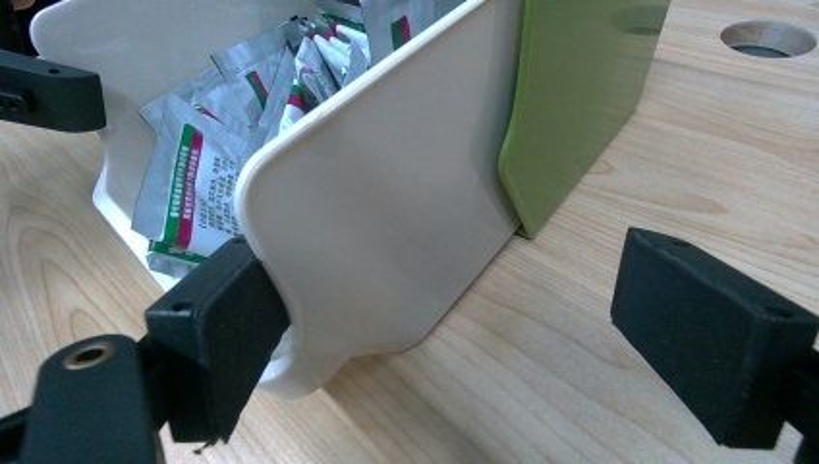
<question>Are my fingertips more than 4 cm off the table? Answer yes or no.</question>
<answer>Yes</answer>
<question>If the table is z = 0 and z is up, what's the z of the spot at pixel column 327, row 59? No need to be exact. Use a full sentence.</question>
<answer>Relative to the table, the height of the spot at pixel column 327, row 59 is 8 cm.</answer>
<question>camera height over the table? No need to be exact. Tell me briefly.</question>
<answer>The camera is 15 cm above the table.</answer>
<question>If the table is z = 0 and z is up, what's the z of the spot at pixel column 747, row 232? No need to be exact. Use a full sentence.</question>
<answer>Relative to the table, the height of the spot at pixel column 747, row 232 is 0 cm.</answer>
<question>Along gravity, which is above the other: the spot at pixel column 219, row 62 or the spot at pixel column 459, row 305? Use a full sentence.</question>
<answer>Of the spot at pixel column 219, row 62 and the spot at pixel column 459, row 305, the spot at pixel column 219, row 62 is higher.</answer>
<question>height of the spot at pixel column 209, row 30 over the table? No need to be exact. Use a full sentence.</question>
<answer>Relative to the table, the height of the spot at pixel column 209, row 30 is 9 cm.</answer>
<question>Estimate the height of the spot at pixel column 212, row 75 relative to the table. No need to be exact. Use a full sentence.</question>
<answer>The spot at pixel column 212, row 75 is 7 cm above the table.</answer>
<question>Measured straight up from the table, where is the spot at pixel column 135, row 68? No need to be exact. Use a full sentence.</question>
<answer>Relative to the table, the height of the spot at pixel column 135, row 68 is 9 cm.</answer>
